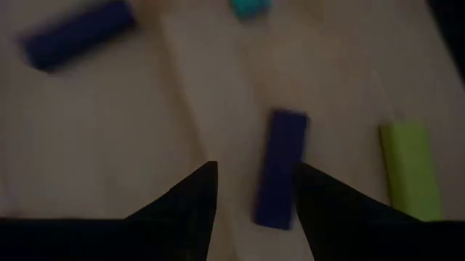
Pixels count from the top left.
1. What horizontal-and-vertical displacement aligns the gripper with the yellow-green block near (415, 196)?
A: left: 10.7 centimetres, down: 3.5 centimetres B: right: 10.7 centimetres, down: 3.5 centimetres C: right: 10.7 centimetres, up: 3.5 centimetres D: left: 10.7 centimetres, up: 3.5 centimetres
B
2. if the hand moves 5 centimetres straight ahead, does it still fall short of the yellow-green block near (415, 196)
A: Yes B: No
B
